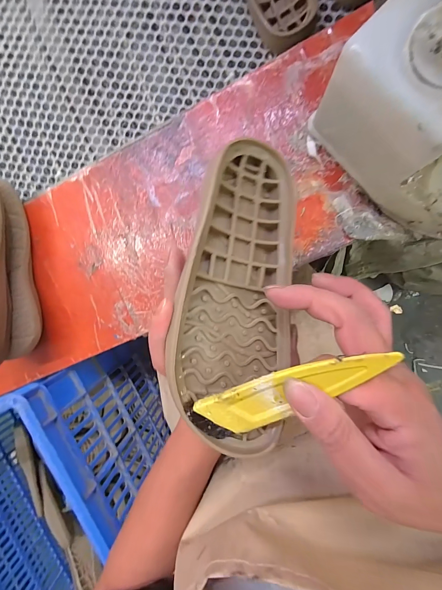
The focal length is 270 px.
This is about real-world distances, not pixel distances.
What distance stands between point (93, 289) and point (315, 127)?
1.143 feet

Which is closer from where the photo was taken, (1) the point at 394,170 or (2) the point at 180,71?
(1) the point at 394,170

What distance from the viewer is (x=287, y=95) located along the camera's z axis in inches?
12.82

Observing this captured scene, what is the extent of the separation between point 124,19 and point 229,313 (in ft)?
1.494

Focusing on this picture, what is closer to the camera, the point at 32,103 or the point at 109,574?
the point at 109,574

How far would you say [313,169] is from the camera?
328mm

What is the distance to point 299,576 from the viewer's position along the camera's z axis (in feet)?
0.442

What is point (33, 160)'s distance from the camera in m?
0.423

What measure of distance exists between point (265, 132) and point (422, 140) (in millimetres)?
178

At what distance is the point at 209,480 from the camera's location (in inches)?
11.52

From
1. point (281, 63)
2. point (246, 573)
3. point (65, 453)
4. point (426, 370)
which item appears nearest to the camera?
point (246, 573)

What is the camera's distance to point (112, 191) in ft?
1.185

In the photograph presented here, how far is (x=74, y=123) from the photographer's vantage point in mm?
402

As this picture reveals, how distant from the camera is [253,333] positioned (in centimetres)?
21.3

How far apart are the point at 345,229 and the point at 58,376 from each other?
1.435ft

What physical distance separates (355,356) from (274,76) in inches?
13.55

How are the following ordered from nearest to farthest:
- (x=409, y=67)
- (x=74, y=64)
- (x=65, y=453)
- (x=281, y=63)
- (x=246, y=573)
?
(x=246, y=573)
(x=409, y=67)
(x=281, y=63)
(x=65, y=453)
(x=74, y=64)

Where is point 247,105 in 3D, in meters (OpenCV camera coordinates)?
(0.033, -0.232, 0.331)

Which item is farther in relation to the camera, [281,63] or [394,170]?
[281,63]

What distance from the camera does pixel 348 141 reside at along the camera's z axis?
11.39 inches

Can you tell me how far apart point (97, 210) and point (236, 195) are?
0.235 m

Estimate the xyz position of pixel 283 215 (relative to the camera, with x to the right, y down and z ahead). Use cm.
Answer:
(5.1, -6.5, 22.1)

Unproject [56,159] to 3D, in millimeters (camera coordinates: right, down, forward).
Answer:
(-254, -209, 416)
